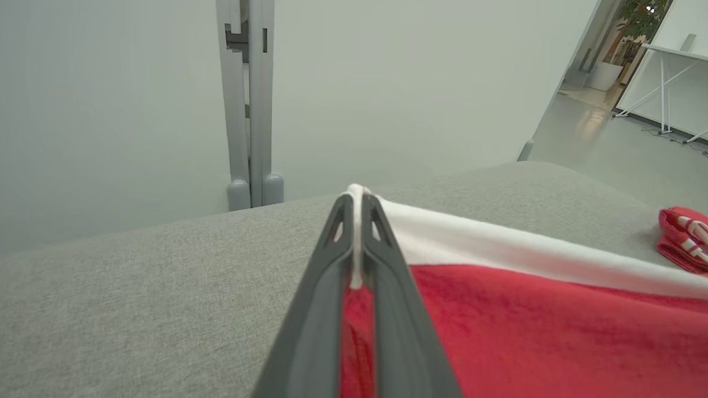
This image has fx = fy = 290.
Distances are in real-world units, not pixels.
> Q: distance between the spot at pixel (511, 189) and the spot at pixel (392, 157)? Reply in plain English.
It comes to 14.3 inches.
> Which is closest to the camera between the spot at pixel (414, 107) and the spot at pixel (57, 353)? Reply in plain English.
It looks like the spot at pixel (57, 353) is nearer.
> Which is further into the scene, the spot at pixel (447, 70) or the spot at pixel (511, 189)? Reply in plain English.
The spot at pixel (447, 70) lies farther out.
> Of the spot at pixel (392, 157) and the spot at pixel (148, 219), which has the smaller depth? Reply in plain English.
The spot at pixel (148, 219) is closest.
